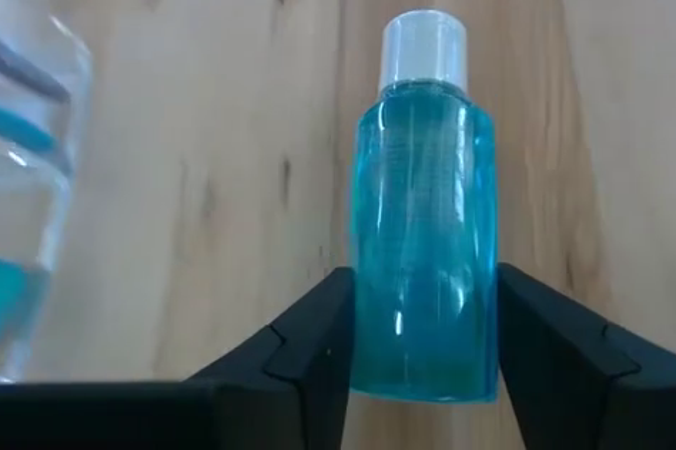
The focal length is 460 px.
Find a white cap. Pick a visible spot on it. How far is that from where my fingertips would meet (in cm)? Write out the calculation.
Where the fingertips would meet: pixel (426, 278), depth ≈ 11.0 cm
White cap: pixel (424, 56), depth ≈ 11.4 cm
Forward = object depth − fingertip depth = 11.4 − 11.0 = 0.4 cm
Right of the fingertips ≈ 0.0 cm
Down from the fingertips ≈ -5.4 cm
Straight-line distance = √(forward² + right² + down²) = √(0.4² + 0.0² + (-5.4)²) = 5.4 cm
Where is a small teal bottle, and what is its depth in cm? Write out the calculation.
Pixel: (424, 174)
Edges: (424, 10), (424, 400)
Size in the image = 400 − 10 = 390 px
Actual size ≈ 9.3 cm
Depth = focal length × actual size / size in the image = 460 × 9.3 / 390 = 11.0 cm
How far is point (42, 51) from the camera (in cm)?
19.0
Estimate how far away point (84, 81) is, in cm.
18.0
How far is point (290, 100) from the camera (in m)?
0.162
